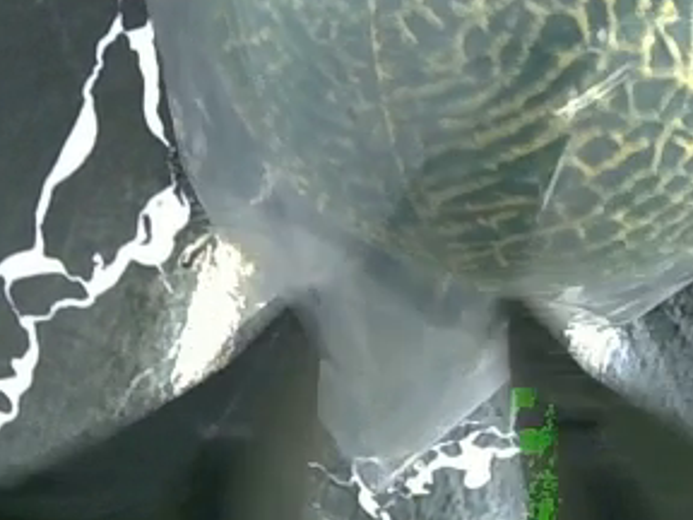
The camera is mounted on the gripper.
In this image, which is closer: the surface at x=68, y=126 or the surface at x=689, y=87? Format: JSON
Answer: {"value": "surface at x=689, y=87"}
Check: the surface at x=273, y=398 nearer than 40 millimetres to camera? Format: JSON
Answer: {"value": false}
The surface at x=670, y=501 is it farther from camera than the surface at x=104, y=309? Format: JSON
Answer: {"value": false}
what's the real distance the surface at x=670, y=501 to the surface at x=646, y=458
Answer in mm. Format: JSON
Answer: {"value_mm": 13}
